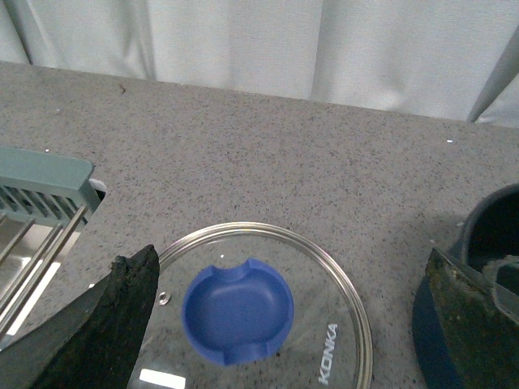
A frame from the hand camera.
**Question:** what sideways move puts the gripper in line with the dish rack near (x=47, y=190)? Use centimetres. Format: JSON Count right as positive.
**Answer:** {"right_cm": -21.5}

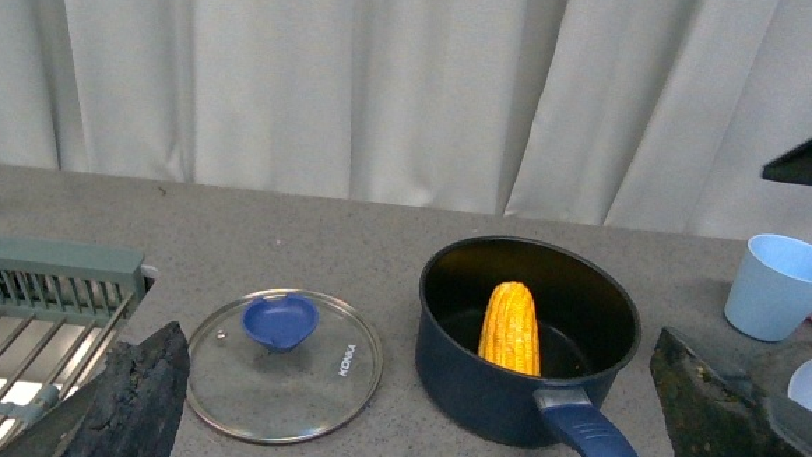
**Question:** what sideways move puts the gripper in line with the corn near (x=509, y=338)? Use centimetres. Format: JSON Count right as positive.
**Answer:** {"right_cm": 10.1}

